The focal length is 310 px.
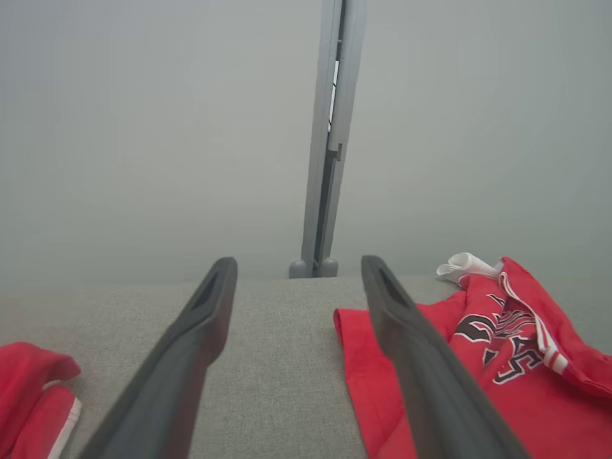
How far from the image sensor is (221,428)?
21.3cm

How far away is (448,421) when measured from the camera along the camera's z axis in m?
0.05

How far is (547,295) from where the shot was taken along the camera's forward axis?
36.4cm

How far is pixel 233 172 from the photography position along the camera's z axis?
60.8cm

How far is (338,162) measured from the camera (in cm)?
64.5

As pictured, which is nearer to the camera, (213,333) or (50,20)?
(213,333)

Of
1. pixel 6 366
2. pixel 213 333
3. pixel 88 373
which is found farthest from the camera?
pixel 88 373

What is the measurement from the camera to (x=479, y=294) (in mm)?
366

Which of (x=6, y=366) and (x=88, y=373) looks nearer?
(x=6, y=366)

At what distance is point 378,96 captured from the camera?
23.60 inches

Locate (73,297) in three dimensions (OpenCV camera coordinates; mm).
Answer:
(-273, 80, 356)

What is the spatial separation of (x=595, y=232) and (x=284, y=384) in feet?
3.15

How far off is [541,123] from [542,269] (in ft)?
1.32

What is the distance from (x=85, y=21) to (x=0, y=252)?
47.4cm

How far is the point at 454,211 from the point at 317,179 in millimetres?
334

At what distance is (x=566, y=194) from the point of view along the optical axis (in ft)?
2.42

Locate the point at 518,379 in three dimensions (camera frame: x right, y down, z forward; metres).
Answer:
(0.184, 0.130, 0.260)

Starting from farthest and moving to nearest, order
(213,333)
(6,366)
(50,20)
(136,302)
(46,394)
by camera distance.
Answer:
1. (50,20)
2. (136,302)
3. (46,394)
4. (6,366)
5. (213,333)

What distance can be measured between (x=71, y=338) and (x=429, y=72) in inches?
26.66

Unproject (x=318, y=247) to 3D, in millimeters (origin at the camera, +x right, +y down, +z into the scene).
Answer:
(29, 43, 733)

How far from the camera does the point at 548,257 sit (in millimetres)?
814

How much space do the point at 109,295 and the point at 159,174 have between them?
0.960ft

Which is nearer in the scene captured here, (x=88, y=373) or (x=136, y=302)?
(x=88, y=373)
